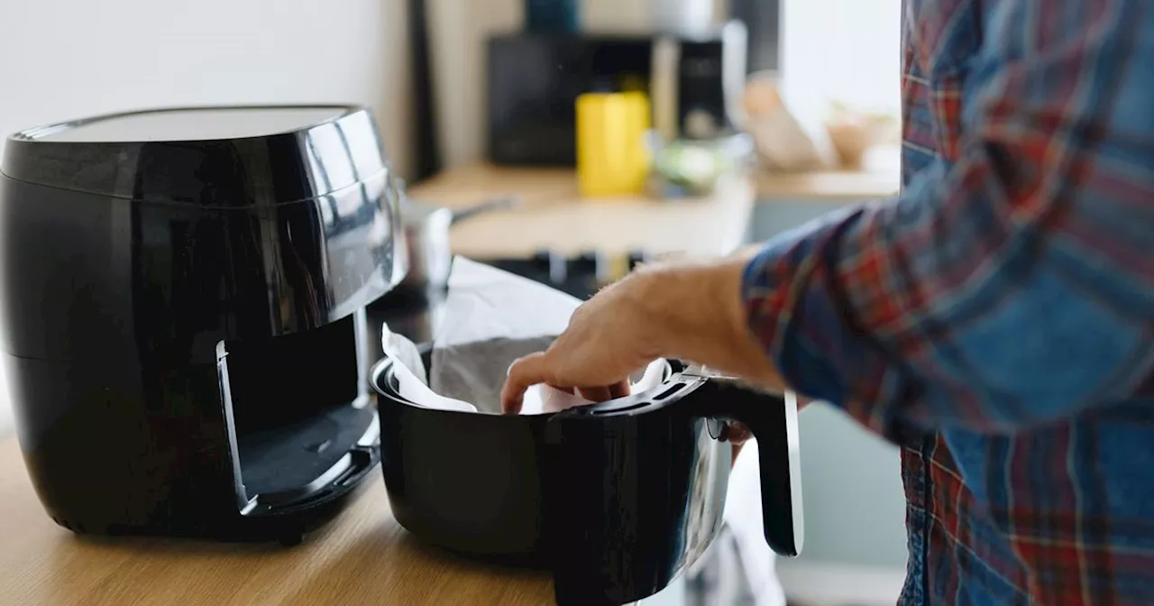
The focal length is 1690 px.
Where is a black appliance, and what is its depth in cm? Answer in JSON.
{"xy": [602, 67], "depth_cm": 260.8}
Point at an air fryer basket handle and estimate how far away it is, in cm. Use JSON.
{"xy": [769, 448], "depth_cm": 128.1}
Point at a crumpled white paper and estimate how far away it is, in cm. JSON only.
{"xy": [499, 324], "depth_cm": 143.9}
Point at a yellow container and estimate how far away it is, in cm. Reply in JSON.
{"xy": [612, 143], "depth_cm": 244.4}
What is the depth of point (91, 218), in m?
1.302
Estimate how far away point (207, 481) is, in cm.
133.9
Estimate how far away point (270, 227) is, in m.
1.311
